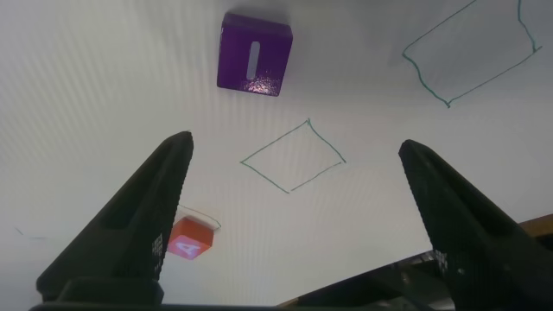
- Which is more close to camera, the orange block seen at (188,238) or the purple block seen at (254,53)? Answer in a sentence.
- The nearer one is the purple block.
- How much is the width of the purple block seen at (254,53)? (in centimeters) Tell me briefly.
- Best guess: 2.9 cm.
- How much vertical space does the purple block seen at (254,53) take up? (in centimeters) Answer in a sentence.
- It stands 1.6 cm high.
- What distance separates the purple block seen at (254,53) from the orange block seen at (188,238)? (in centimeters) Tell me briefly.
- Roughly 15.5 cm in a straight line.
